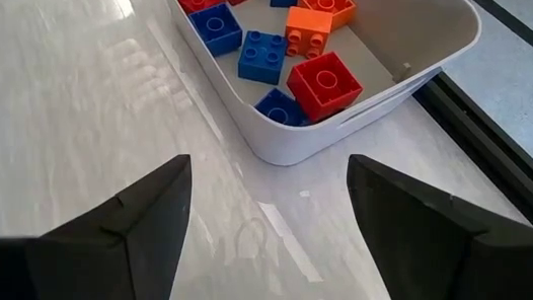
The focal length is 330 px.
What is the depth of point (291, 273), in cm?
19.6
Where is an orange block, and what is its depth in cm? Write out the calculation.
Pixel: (308, 27)
Edges: (303, 55), (311, 10)
Apparent size = √((311 − 303)² + (55 − 10)²) = 46 px
True size ≈ 3.4 cm
Distance from the camera = focal length × true size / apparent size = 330 × 3.4 / 46 = 24.4 cm
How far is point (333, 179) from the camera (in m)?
0.221
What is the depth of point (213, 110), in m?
0.247
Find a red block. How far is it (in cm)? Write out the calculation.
Pixel: (323, 85)
Edges: (298, 101), (347, 68)
Apparent size = √((347 − 298)² + (101 − 68)²) = 59 px
True size ≈ 3.6 cm
Distance from the camera = focal length × true size / apparent size = 330 × 3.6 / 59 = 20.1 cm
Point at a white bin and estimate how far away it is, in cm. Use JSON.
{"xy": [413, 27], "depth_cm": 21.7}
